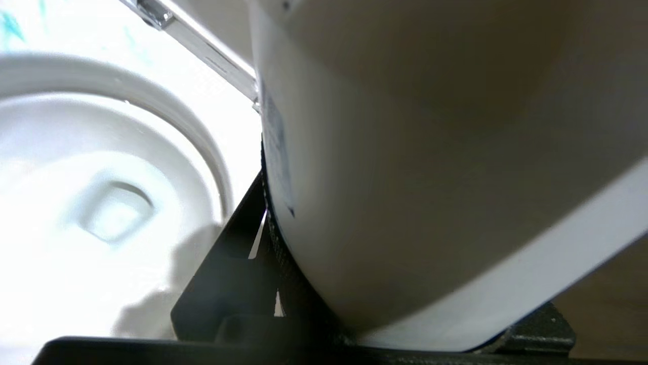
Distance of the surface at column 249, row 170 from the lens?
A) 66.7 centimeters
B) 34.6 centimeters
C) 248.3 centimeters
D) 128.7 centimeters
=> B
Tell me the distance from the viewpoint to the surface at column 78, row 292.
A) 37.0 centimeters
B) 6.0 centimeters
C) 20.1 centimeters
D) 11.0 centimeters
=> A
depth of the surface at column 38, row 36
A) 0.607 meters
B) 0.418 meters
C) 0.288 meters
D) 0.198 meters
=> C
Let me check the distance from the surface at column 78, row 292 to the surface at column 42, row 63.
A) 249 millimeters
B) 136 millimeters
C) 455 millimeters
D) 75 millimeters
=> A
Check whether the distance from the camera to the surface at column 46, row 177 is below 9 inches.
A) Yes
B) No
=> B
